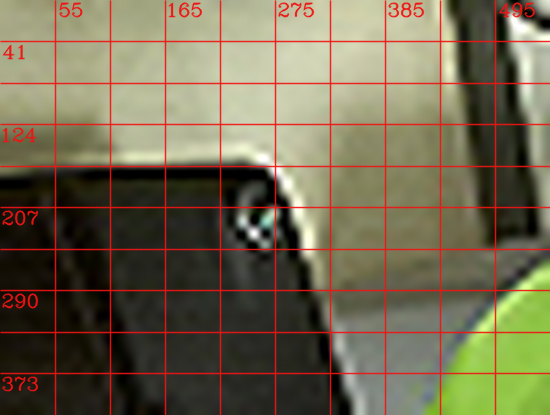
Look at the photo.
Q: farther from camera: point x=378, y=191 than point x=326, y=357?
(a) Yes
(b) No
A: a
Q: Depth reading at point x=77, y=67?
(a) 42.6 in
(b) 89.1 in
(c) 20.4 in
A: a
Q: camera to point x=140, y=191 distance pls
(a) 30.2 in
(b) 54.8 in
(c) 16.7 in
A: a
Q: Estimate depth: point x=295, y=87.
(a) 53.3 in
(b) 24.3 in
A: a
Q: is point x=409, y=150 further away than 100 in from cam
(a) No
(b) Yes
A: a
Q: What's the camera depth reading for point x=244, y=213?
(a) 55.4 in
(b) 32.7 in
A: b
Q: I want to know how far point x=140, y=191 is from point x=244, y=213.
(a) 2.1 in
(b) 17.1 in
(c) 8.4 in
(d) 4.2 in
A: d
